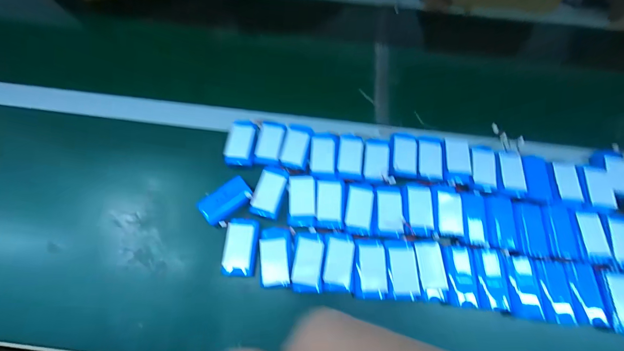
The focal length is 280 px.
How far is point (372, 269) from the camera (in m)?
0.33
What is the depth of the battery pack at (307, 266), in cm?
33.8
